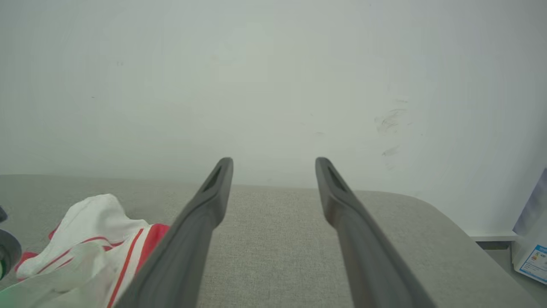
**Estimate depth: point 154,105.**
59 cm

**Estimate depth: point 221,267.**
25 cm

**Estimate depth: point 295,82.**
55 cm

